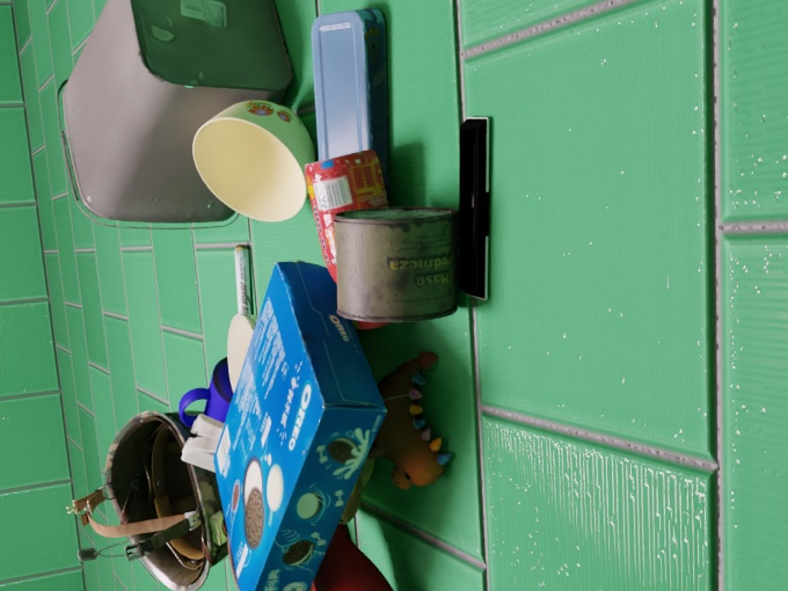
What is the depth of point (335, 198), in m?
0.816
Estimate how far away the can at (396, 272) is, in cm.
78.0
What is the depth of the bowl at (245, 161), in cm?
100.9
